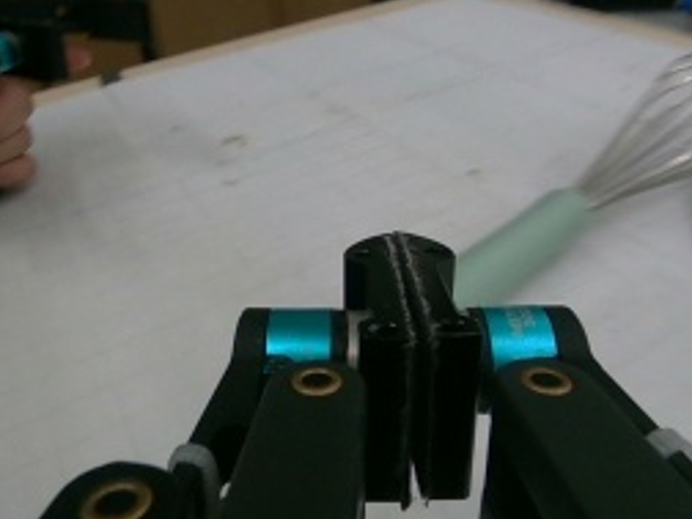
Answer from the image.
* **depth of the whisk handle near 520,245:** 0.243 meters.
* **depth of the spot at pixel 130,451:** 0.198 meters.
* **depth of the spot at pixel 627,116:** 0.367 meters.
* **depth of the spot at pixel 407,199:** 0.312 meters.
* **depth of the spot at pixel 166,245:** 0.294 meters.
* **depth of the spot at pixel 432,116:** 0.388 meters.
* **the spot at pixel 589,124 z-depth:** 0.363 meters.
* **spatial distance the whisk handle near 520,245 to the spot at pixel 130,451:** 0.165 meters.
